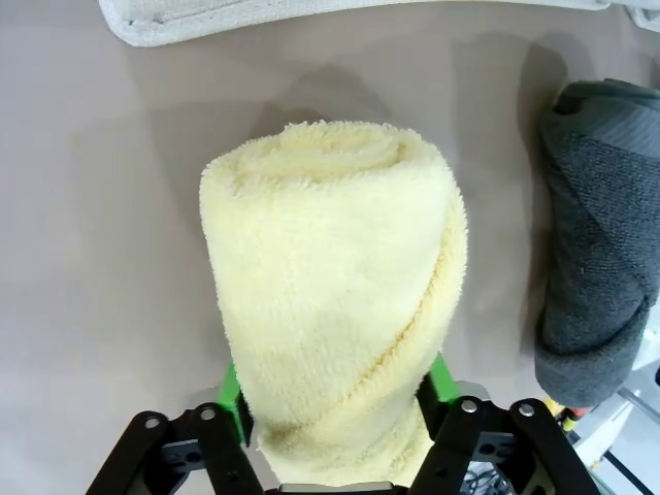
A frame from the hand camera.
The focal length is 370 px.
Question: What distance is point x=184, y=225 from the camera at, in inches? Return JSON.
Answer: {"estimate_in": 5.2}

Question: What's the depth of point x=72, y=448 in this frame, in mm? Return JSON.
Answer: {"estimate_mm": 146}

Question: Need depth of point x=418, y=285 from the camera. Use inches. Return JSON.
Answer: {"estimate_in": 3.6}

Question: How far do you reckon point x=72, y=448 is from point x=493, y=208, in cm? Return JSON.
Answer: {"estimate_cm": 25.6}

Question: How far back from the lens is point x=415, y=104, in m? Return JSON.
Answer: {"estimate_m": 0.146}

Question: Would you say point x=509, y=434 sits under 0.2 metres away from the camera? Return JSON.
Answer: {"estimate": true}

